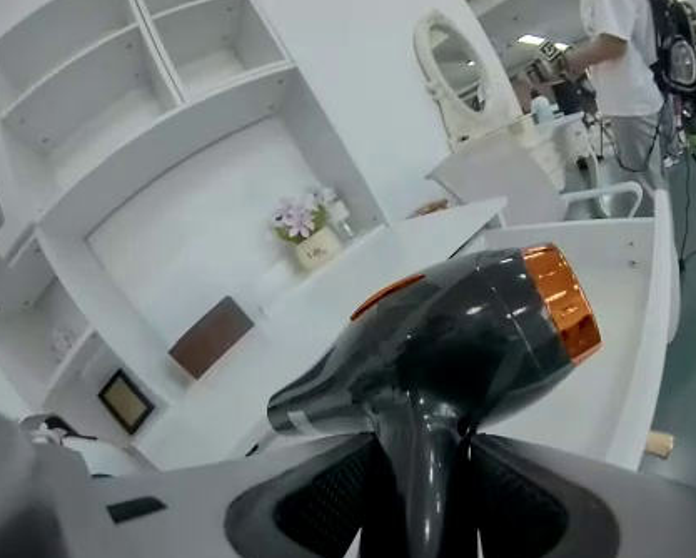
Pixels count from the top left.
The camera sees the spot at (304, 249) at a depth of 28 inches.
The spot at (528, 86) lies at roughly 87 inches from the camera.
Of the spot at (311, 101) and the handle at (413, 537), the one sitting further away is the spot at (311, 101).
